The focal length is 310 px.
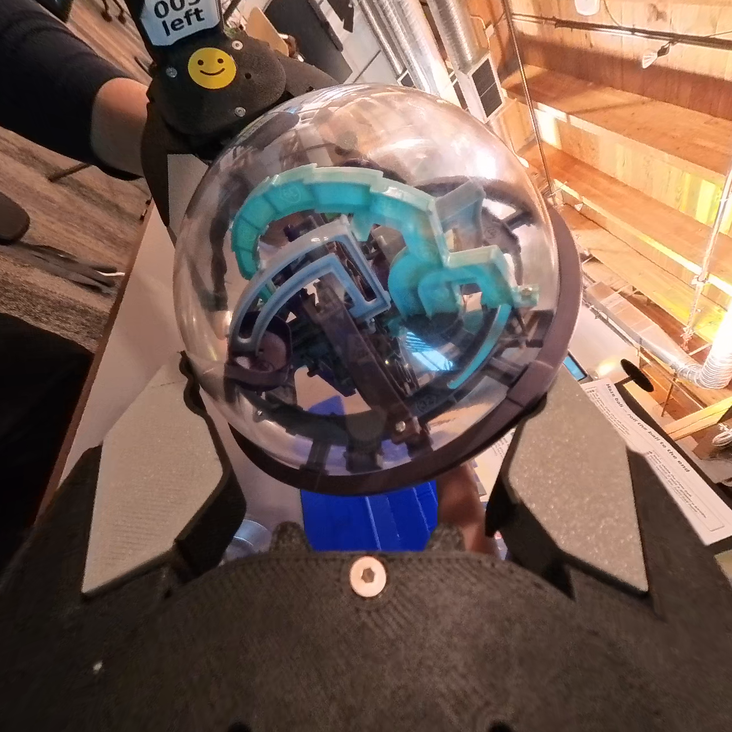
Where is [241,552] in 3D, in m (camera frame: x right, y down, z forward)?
(-0.112, 0.169, 0.278)

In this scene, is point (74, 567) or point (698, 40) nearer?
point (74, 567)

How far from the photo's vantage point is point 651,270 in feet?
14.960

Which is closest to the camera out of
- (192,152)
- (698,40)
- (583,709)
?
(583,709)

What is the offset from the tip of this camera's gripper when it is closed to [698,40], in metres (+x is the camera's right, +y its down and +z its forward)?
(2.492, -2.423, 2.148)

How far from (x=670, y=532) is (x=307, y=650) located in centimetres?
7.0

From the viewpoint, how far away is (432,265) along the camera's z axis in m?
0.088

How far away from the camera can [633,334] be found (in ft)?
15.412

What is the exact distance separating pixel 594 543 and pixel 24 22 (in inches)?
18.37

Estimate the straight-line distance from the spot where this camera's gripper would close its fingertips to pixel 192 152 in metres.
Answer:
0.141

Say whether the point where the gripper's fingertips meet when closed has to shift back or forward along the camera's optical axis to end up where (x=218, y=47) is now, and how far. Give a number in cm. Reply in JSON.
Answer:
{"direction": "forward", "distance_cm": 1.9}

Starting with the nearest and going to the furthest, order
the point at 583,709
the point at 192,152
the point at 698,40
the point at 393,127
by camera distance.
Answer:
the point at 583,709 < the point at 393,127 < the point at 192,152 < the point at 698,40

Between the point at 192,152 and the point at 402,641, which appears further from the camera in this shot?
the point at 192,152

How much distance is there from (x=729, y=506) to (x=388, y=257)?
705 mm

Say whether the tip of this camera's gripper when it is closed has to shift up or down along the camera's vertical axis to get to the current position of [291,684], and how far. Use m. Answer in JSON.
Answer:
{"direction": "down", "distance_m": 0.055}

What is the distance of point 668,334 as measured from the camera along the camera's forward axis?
4.489 metres

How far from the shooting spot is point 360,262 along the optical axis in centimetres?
9.0

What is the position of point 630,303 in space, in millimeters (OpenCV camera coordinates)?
(4161, -982, 4840)

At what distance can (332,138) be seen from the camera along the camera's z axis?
0.316 ft

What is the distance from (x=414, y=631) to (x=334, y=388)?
0.203 ft

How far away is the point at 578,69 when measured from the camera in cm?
354.8

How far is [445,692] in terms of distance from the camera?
0.039 metres

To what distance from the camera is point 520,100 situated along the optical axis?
163.67 inches

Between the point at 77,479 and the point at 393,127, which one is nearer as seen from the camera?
the point at 77,479

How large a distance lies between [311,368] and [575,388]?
3.35 inches

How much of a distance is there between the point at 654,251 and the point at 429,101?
6.154 metres

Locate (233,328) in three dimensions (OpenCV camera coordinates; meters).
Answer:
(-0.041, -0.012, 0.096)
